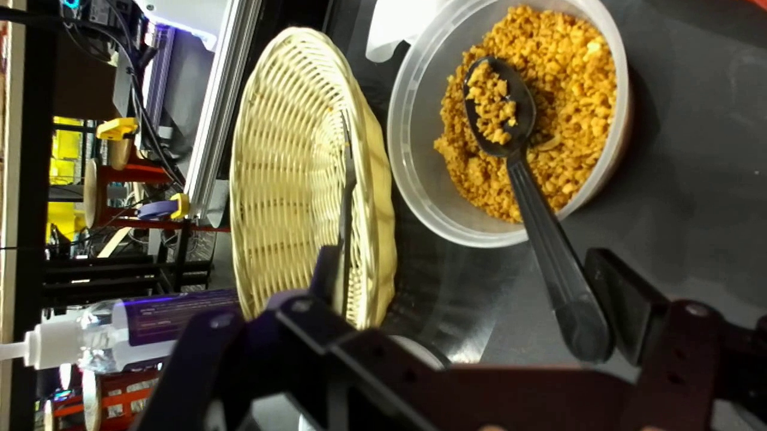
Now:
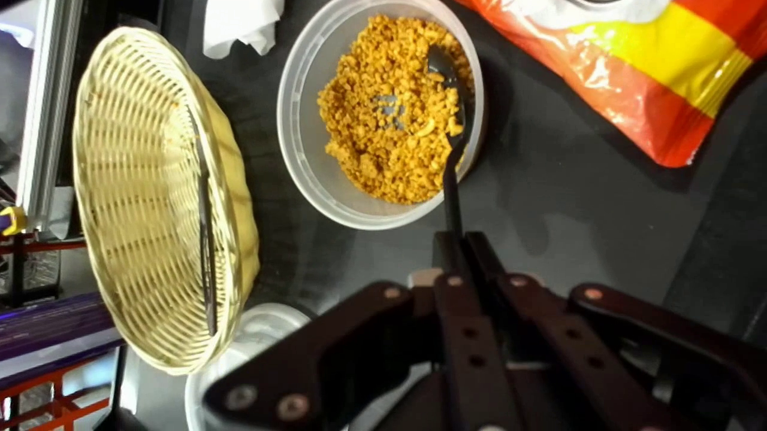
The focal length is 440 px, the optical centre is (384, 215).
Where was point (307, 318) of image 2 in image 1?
[440, 363]
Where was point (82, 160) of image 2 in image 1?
[239, 158]
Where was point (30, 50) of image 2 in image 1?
[212, 53]
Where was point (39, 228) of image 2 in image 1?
[199, 216]
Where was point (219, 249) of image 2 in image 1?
[354, 266]
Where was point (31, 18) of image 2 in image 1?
[216, 25]
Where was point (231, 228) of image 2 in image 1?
[372, 250]
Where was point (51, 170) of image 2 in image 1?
[214, 164]
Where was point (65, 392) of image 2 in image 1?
hidden
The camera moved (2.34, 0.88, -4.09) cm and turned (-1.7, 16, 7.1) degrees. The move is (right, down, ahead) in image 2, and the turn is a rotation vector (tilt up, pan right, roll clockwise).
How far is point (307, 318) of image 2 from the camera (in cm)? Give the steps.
Same point in image 1: (440, 363)
Lens distortion: small
Corrected for the turn = (440, 363) rotated by (1.7, -16, -7.1) degrees = (334, 348)
Disparity in y = 348 - 318 = 30 px
Pixels from centre = 348 - 215 = 133 px
Depth = (focal length * move down - pixels from centre * move ahead) / disparity = (440 * 0.88 - 133 * (-4.09)) / 30 = (387.2 - (-543.97)) / 30 = 931.17 / 30 = 31.0 cm
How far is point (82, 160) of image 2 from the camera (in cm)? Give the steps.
Same point in image 1: (239, 158)
Lens distortion: small
Corrected for the turn = (239, 158) rotated by (1.7, -16, -7.1) degrees = (76, 165)
Disparity in x = 76 - 82 = -6 px, too small to triangulate
Estimated depth ~ 34.0 cm
